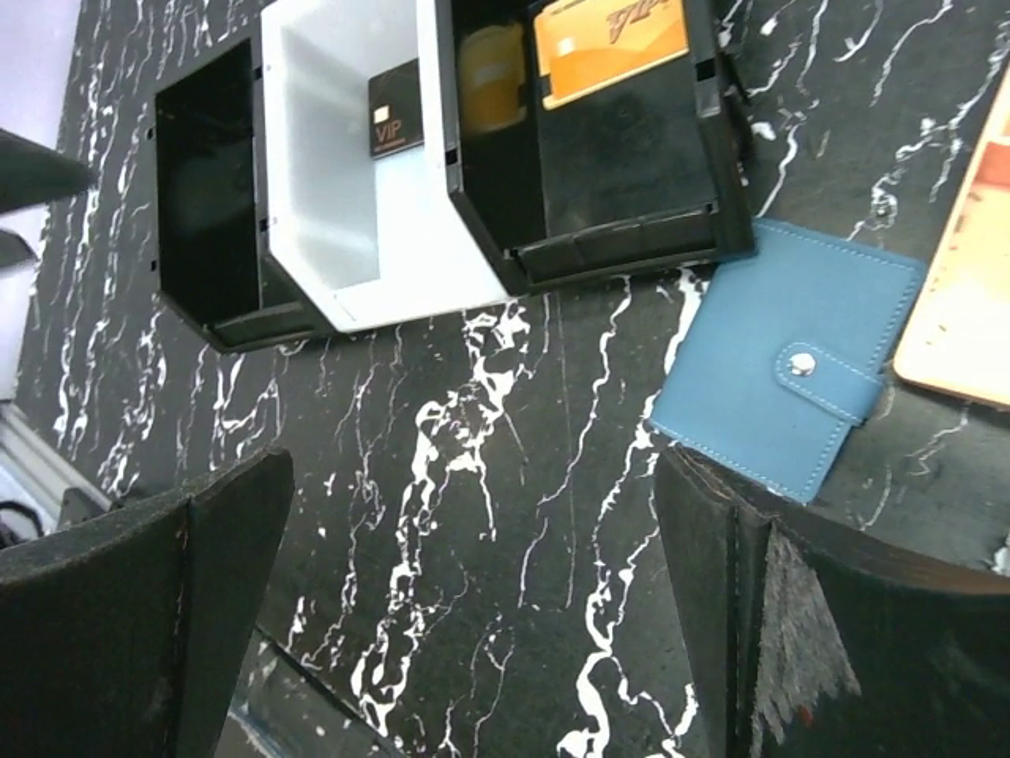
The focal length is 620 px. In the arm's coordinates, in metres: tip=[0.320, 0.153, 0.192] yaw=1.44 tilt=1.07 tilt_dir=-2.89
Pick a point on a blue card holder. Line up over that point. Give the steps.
Blue card holder: at (786, 346)
Spot straight below the gripper: (683, 441)
Error right in the image ≈ 0.049 m
Error up in the image ≈ 0.040 m
Image right, in the arm's axes = (cos(yaw), sin(yaw)) = (cos(1.44), sin(1.44)) = (0.130, 0.991)
Image up, in the arm's axes = (-sin(yaw), cos(yaw)) = (-0.991, 0.130)
Move = error right × image right + error up × image up = 0.049 × (0.130, 0.991) + 0.040 × (-0.991, 0.130) = (-0.033, 0.054) m
New position = tip + move = (0.320, 0.153) + (-0.033, 0.054) = (0.287, 0.207) m
Distance to move = √((-0.033)² + 0.054²) = 0.063 m
Lined up to begin with (within 0.02 m)? 0.063 ≥ 0.02, so no
